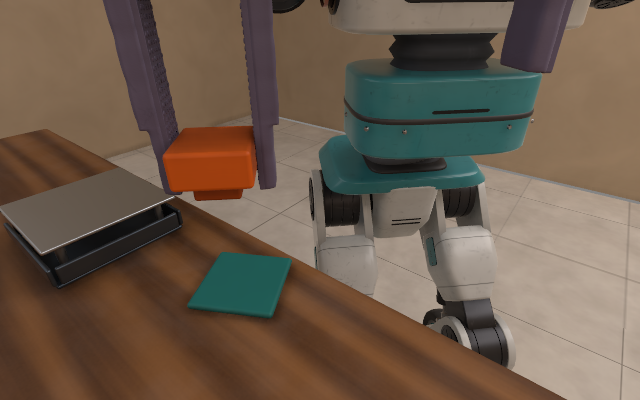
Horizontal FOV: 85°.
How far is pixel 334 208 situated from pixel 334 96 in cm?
245.8

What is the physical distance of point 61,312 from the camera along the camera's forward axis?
27.7cm

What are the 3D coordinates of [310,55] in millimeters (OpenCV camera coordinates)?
(-82, -1240, 3009)

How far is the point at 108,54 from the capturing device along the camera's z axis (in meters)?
2.433

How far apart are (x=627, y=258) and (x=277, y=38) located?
9.603ft

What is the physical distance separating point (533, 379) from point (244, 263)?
1153 mm

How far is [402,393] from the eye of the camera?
0.217 metres

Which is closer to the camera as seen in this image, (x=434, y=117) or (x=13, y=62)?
(x=434, y=117)

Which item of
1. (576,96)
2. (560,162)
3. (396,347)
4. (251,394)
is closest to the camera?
(251,394)

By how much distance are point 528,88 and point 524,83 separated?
0.040 ft

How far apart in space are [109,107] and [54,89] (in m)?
0.341

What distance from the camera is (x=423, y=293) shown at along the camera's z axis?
1390 millimetres

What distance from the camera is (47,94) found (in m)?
2.232

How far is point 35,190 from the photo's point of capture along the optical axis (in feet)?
1.505

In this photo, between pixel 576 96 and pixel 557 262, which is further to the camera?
pixel 576 96

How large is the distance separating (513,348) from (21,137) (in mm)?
1013

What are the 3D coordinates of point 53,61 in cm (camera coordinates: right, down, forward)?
(-167.7, -87.1, 220.6)

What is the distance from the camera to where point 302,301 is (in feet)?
0.934

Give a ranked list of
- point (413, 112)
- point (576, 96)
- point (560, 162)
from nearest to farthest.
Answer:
point (413, 112) → point (576, 96) → point (560, 162)

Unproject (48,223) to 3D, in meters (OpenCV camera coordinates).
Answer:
(-0.245, 0.021, 0.316)

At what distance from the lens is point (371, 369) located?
9.12 inches

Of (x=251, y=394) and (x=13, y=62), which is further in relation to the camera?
(x=13, y=62)

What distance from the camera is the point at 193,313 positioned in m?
0.275
